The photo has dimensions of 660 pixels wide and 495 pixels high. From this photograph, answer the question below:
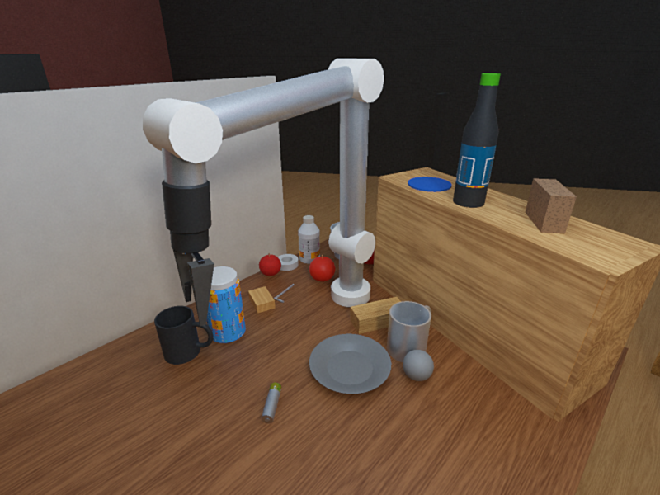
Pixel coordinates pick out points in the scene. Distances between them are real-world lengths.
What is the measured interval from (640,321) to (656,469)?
955 mm

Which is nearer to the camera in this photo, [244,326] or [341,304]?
[244,326]

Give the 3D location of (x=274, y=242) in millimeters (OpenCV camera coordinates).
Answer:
(-219, -18, 1504)

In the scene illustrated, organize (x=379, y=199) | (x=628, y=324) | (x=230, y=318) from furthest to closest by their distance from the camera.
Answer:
(x=379, y=199), (x=230, y=318), (x=628, y=324)

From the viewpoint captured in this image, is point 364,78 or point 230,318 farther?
point 230,318

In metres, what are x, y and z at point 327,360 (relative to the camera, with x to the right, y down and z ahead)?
(-0.004, 0.225, 0.764)

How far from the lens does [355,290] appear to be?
927 millimetres

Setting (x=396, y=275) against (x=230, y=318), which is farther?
(x=396, y=275)

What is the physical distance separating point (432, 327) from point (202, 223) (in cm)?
55.9

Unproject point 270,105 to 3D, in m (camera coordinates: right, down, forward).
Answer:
(-0.090, -0.214, 0.576)

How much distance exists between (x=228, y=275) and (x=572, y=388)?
0.635 m

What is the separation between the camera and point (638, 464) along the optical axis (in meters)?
1.336

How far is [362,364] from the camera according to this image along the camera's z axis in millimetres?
755

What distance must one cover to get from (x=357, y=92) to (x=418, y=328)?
1.480 feet

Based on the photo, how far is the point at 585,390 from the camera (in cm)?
65.2

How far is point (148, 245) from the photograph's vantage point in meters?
1.131

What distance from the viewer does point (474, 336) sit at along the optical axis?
29.75 inches

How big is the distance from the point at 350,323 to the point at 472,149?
1.467 ft

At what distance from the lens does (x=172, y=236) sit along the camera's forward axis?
56.0cm

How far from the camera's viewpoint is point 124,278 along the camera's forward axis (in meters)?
1.110

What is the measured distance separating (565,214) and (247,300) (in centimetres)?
70.0

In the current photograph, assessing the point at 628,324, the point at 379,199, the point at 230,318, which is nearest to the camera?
the point at 628,324

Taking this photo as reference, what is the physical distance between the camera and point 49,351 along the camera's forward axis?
40.31 inches
